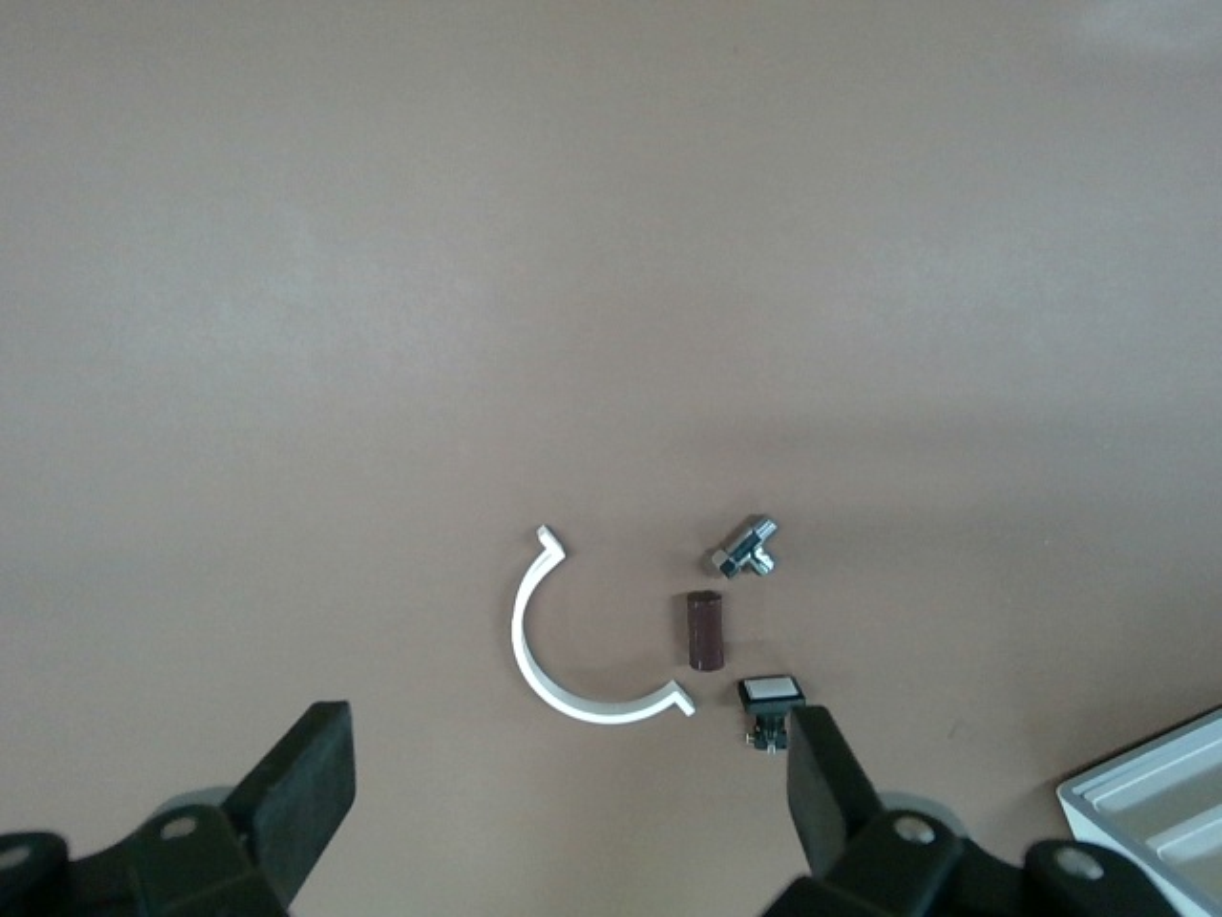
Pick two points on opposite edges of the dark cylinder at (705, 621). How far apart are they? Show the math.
True size ≈ 6.4 cm
Opposite edges: (705, 591), (705, 669)
Apparent size = 669 - 591 = 78 px
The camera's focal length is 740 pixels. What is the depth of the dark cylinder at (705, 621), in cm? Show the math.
Distance = focal length × true size / apparent size = 740 × 6.4 / 78 = 60.7 cm
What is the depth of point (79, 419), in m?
0.572
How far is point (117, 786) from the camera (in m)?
0.615
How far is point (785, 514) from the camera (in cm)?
62.2
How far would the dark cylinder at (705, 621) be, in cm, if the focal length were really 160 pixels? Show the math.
Distance = focal length × true size / apparent size = 160 × 6.4 / 78 = 13.1 cm
